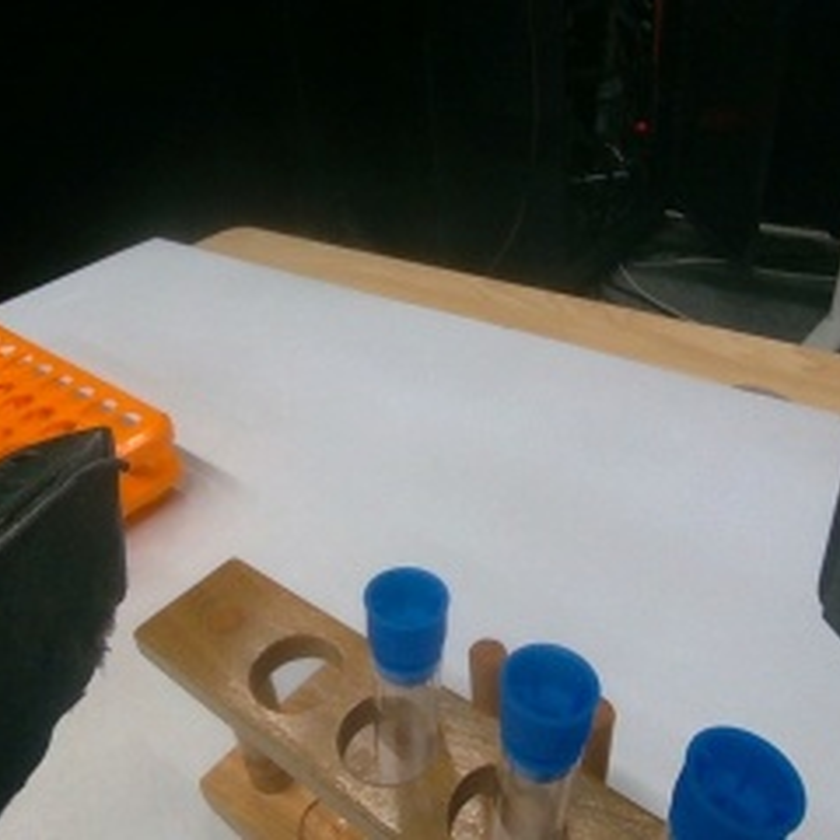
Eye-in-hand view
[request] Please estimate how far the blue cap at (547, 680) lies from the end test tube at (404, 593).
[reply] 32 millimetres
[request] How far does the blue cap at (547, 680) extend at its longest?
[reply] 21 millimetres
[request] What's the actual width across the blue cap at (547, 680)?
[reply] 14 millimetres
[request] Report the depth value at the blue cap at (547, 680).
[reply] 129 millimetres
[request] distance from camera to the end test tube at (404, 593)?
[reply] 148 millimetres
